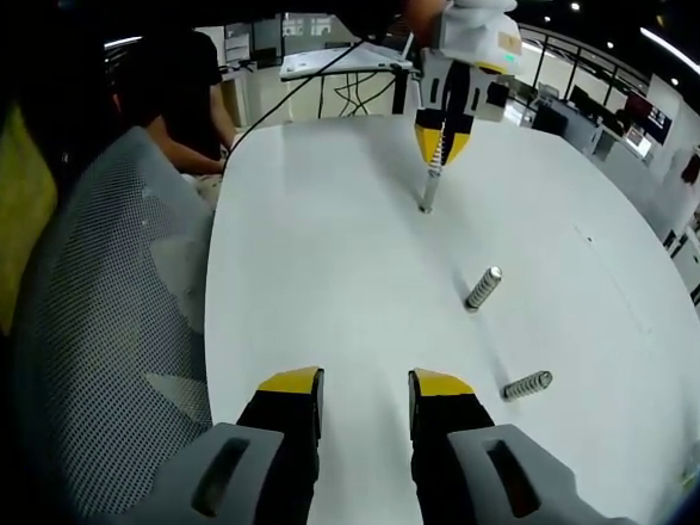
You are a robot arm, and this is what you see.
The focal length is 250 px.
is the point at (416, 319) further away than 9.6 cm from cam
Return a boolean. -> True
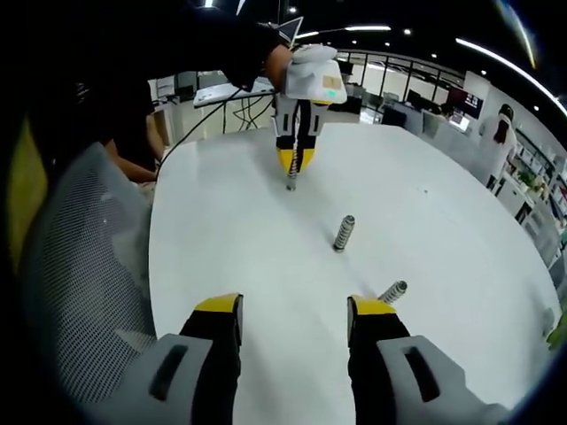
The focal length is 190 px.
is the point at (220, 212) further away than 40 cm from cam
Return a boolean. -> False
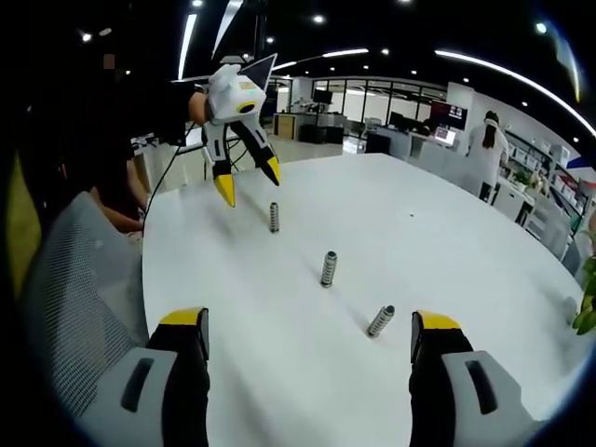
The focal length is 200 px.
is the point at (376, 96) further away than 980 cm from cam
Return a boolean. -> False
